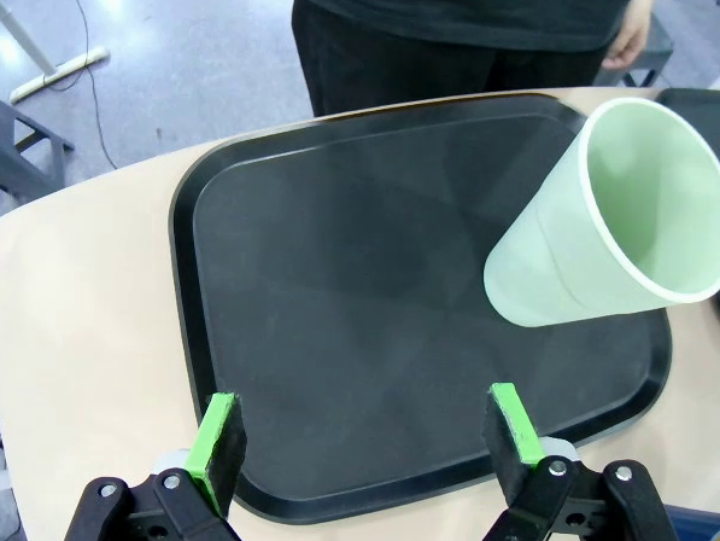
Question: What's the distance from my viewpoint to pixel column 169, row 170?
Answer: about 308mm

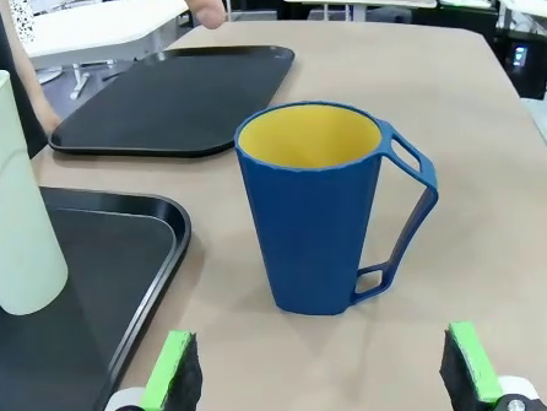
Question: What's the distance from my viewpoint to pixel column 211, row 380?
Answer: about 246mm

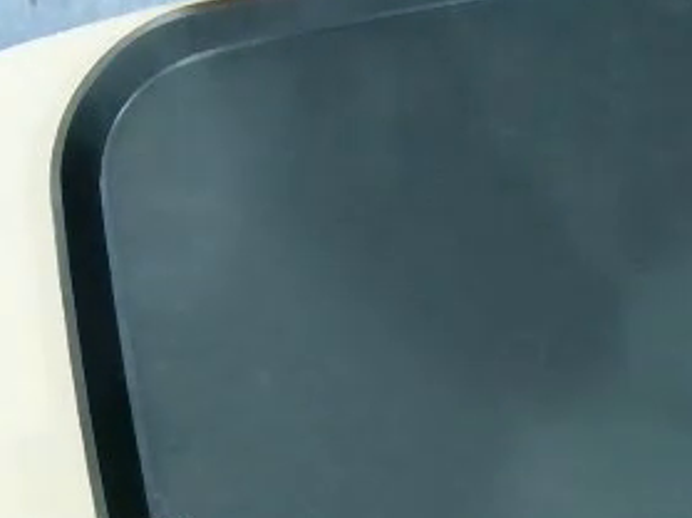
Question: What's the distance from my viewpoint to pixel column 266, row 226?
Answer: about 299mm

